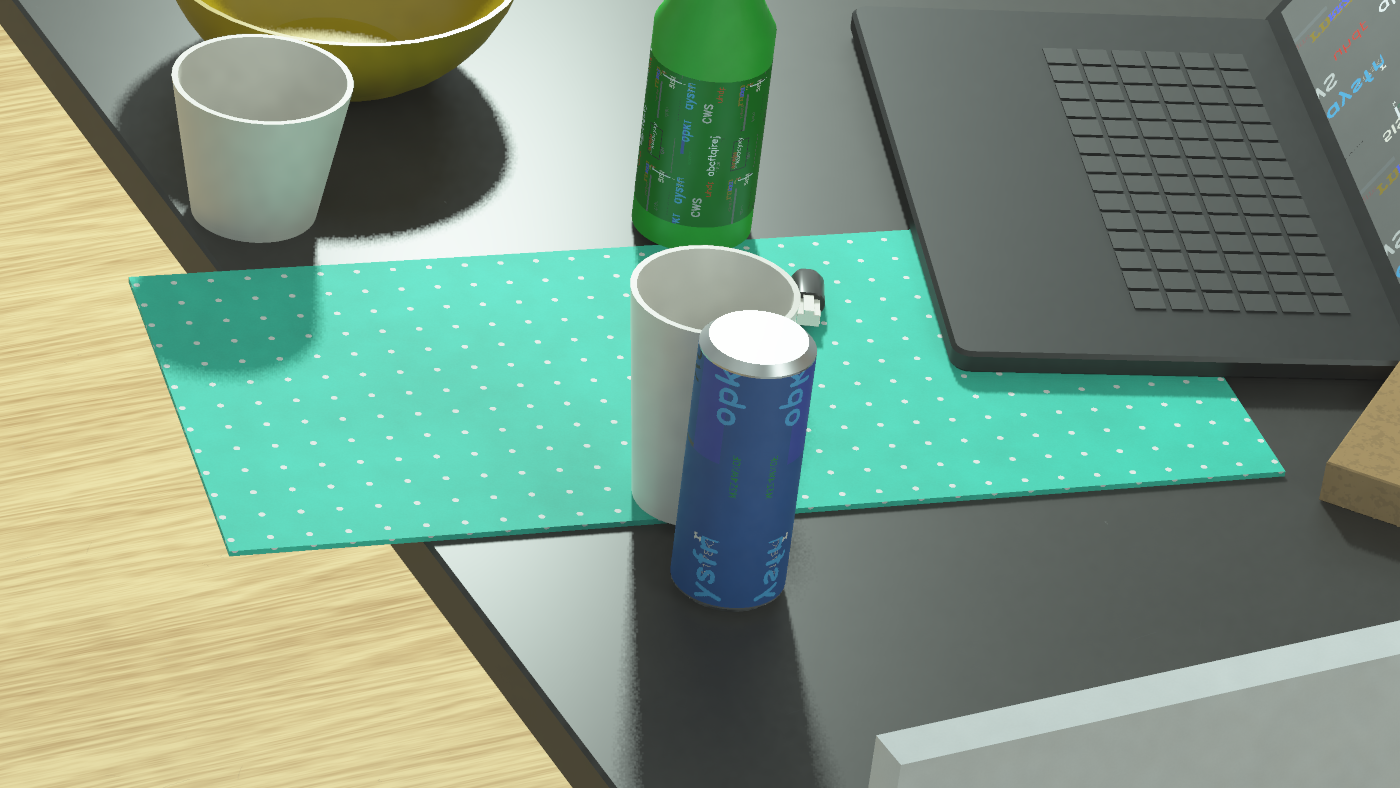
range to the cup located at (258, 132) ... 2.6 m
distance camera to the laptop located at (1150, 186) ... 2.8 m
the can located at (743, 460) camera distance ... 2.4 m
sensor-to-plug located at (809, 296) distance ... 2.7 m
point (1246, 86) compared to point (820, 638), nearer ... point (820, 638)
